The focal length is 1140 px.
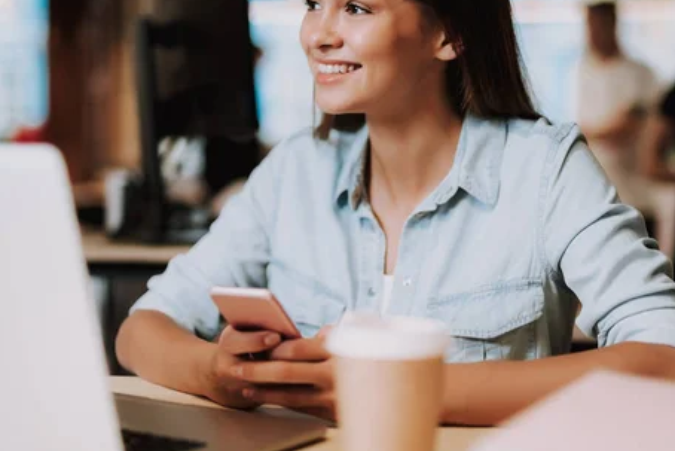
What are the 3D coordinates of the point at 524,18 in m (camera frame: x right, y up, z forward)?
(0.98, 1.09, 6.00)

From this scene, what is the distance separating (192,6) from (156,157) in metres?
0.43

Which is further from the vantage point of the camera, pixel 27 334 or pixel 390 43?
pixel 390 43

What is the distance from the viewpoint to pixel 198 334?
5.13 feet

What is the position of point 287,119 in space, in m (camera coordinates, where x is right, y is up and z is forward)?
(-0.27, 0.58, 6.22)

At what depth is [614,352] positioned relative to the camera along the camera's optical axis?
3.89ft

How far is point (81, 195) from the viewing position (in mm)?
3681

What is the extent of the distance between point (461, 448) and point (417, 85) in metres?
0.65

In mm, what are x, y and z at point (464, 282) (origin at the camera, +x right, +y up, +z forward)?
(161, -71, 1443)

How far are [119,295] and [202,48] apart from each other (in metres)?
0.73

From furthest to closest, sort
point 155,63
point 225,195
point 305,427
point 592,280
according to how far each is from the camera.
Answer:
1. point 225,195
2. point 155,63
3. point 592,280
4. point 305,427

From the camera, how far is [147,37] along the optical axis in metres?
2.32

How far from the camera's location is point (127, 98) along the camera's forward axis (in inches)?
253

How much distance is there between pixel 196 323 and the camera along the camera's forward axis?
155 centimetres

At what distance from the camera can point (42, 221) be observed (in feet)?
2.46

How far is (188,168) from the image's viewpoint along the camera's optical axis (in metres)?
3.30

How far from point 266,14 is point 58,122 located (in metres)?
1.30

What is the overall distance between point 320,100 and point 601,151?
3418 millimetres

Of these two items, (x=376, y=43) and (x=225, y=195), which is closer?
(x=376, y=43)

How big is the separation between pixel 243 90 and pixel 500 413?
116 cm

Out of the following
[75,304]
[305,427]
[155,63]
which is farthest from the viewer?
[155,63]

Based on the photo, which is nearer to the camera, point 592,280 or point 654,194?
point 592,280

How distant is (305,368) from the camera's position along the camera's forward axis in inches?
44.1
